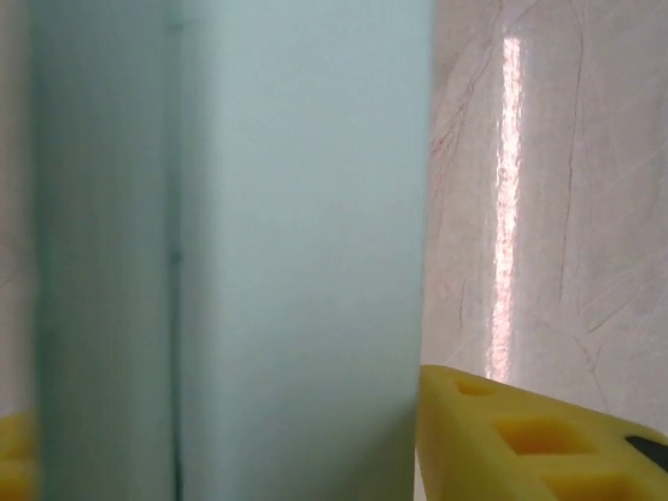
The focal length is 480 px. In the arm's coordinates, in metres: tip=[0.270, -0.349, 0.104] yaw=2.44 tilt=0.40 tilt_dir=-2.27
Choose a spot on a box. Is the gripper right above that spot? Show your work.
Box: pixel (275, 186)
Going straight down, the gripper lands at: (296, 392)
Offset right in the picture ≈ -0.003 m
Offset up in the picture ≈ 0.041 m
Picture right, in the arm's axes = (cos(yaw), sin(yaw)) = (cos(2.44), sin(2.44)) = (-0.764, 0.645)
Picture up, in the arm's axes = (-sin(yaw), cos(yaw)) = (-0.645, -0.764)
Move = offset right * picture right + offset up * picture up = -0.003 * (-0.764, 0.645) + 0.041 * (-0.645, -0.764) = (-0.024, -0.033) m
Goal = tip + move = (0.270, -0.349) + (-0.024, -0.033) = (0.246, -0.382) m
Length of the move = sqrt((-0.024)^2 + (-0.033)^2) = 0.041 m
Lined up (within 0.02 m)? 0.041 >= 0.02, so no
